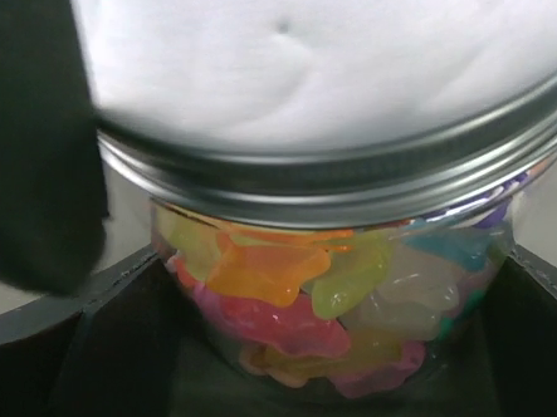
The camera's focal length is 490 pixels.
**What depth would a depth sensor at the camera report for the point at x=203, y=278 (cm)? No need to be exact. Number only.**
9

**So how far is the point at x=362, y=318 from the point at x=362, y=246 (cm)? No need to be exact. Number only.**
2

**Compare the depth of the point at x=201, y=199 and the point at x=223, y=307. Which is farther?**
point at x=223, y=307

